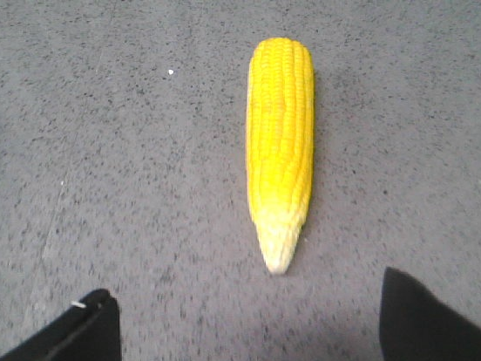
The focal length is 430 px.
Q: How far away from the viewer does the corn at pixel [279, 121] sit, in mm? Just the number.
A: 288
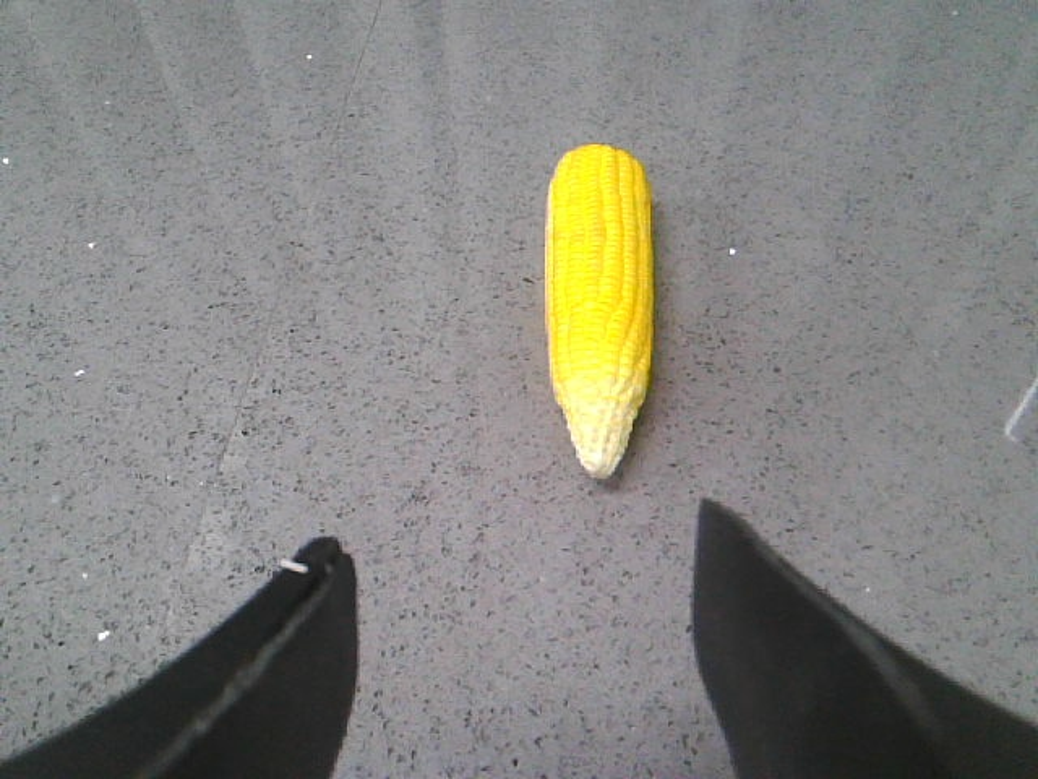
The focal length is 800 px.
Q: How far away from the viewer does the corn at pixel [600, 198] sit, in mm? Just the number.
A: 366
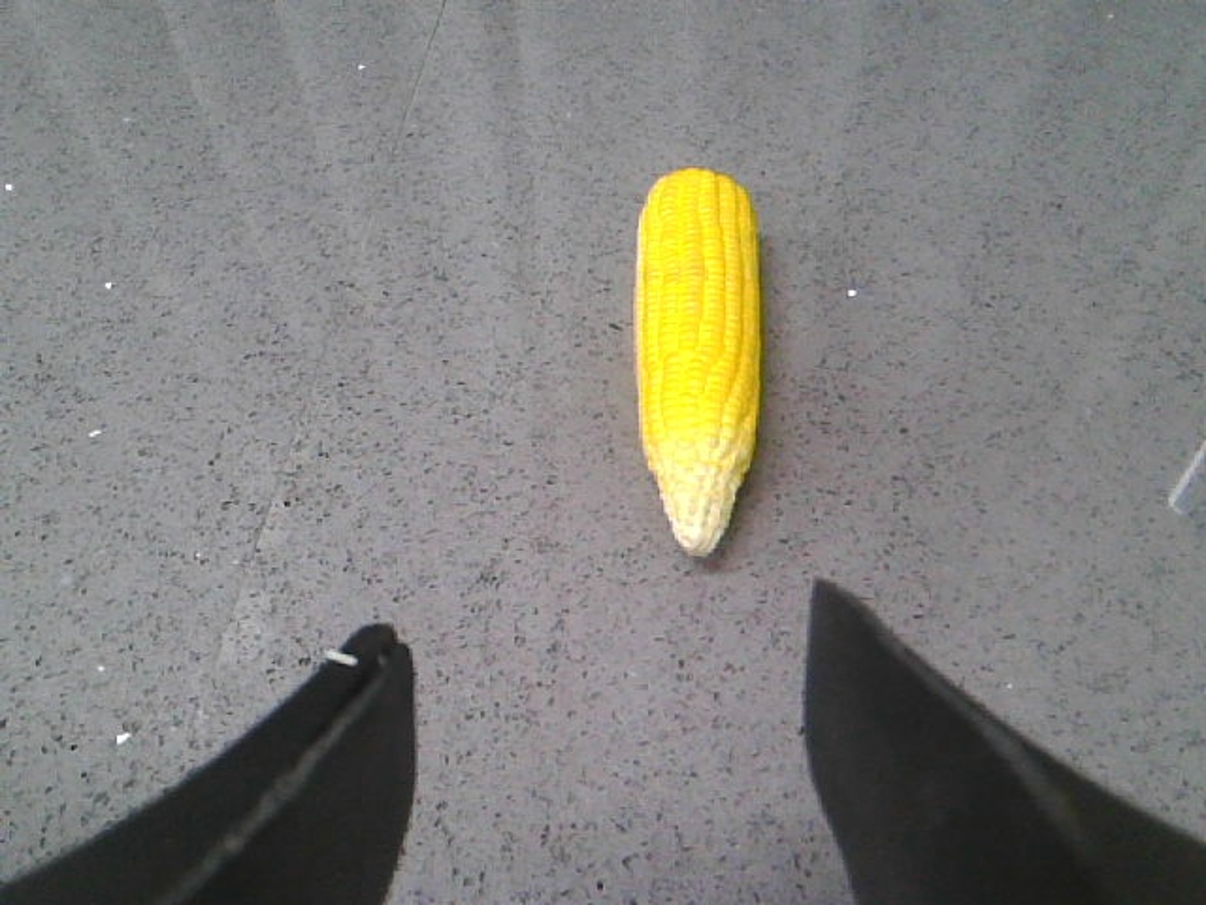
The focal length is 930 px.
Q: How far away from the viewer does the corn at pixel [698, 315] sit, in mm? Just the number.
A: 337
